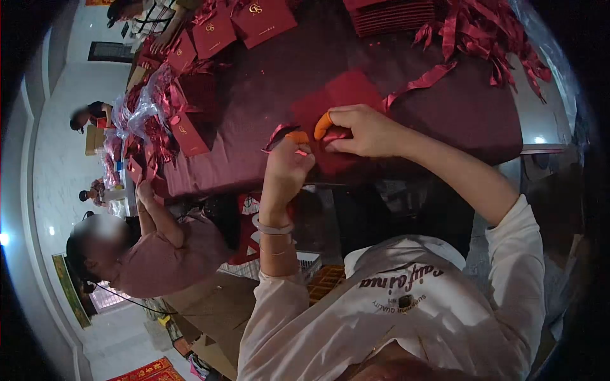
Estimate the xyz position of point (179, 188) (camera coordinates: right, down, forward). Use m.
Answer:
(-0.423, -0.020, 0.597)

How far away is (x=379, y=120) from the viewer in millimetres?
223

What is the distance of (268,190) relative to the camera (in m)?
0.263

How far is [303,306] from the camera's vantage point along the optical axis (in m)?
0.275

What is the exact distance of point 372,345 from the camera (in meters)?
0.157

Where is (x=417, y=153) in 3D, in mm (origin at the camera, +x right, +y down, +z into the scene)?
(157, -54, 221)

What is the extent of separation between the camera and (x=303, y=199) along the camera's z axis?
1.204 m

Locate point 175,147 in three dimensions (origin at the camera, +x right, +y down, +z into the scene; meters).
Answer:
(-0.436, -0.162, 0.571)

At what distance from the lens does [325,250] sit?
1261mm

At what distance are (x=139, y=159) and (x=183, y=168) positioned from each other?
0.597m

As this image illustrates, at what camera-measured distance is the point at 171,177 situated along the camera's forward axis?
627mm

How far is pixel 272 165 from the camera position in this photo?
10.28 inches

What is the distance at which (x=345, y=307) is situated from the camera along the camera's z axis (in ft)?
0.741
